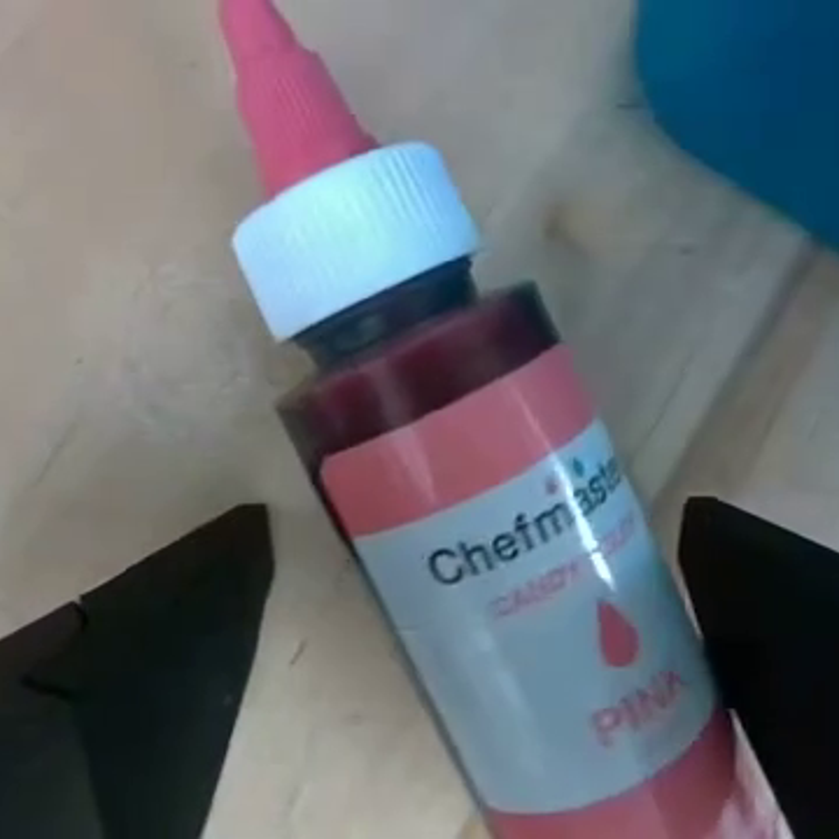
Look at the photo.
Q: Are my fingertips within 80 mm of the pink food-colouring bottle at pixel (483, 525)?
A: Yep
